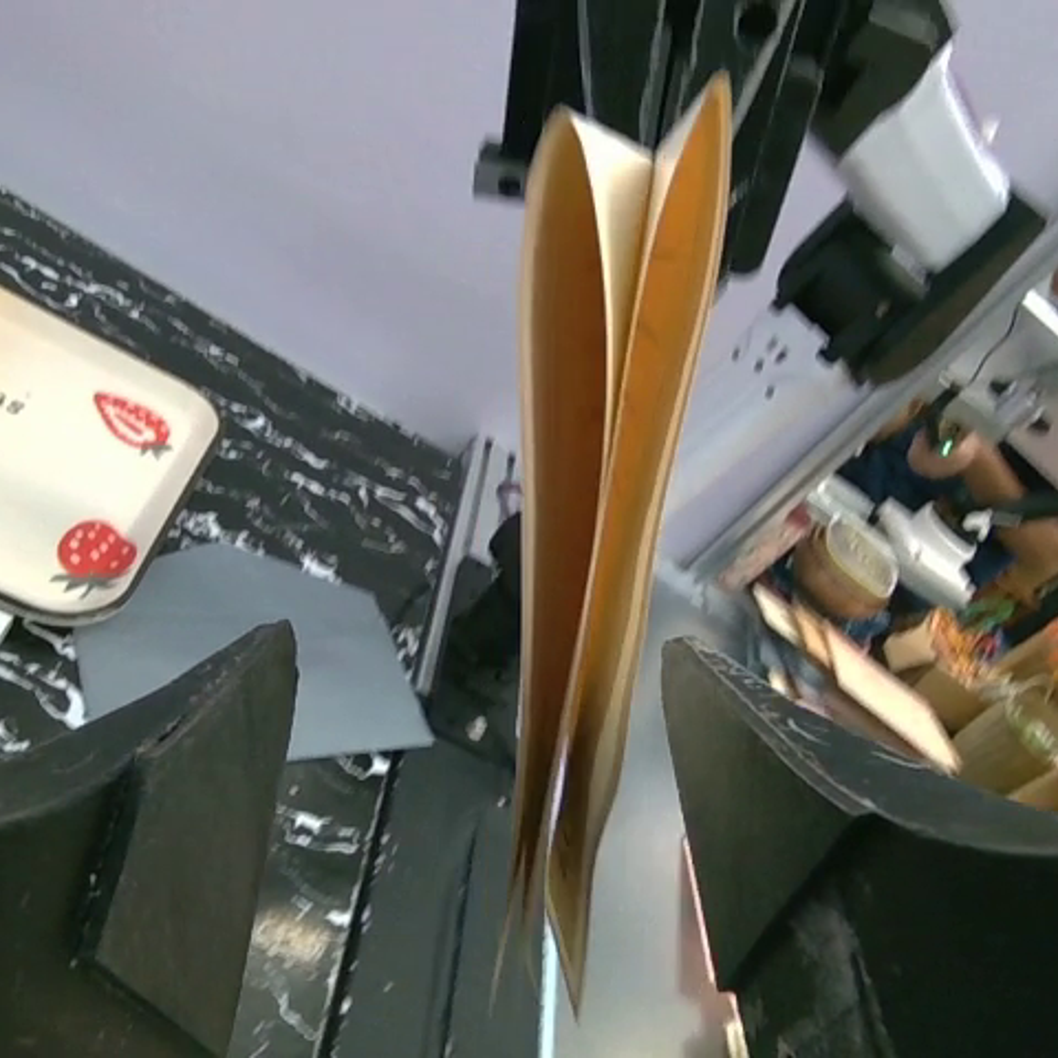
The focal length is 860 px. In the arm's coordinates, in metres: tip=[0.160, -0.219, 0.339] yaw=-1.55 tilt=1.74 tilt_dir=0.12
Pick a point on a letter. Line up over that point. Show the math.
Letter: at (611, 552)
Going straight down, the gripper lands: below the image
Offset right in the image ≈ -0.010 m
Offset up in the image ≈ -0.026 m (measured in the arm's xy plane; from this camera angle, the point appears above the landing spot)
Image right, in the arm's axes = (cos(yaw), sin(yaw)) = (cos(-1.55), sin(-1.55)) = (0.021, -1.000)
Image up, in the arm's axes = (-sin(yaw), cos(yaw)) = (1.000, 0.021)
Move = offset right * image right + offset up * image up = -0.010 * (0.021, -1.000) + (-0.026) * (1.000, 0.021) = (-0.026, 0.009) m
New position = tip + move = (0.160, -0.219) + (-0.026, 0.009) = (0.134, -0.210) m
Length of the move = sqrt((-0.026)^2 + 0.009^2) = 0.028 m
Already lined up (within 0.02 m)? 0.028 >= 0.02, so no
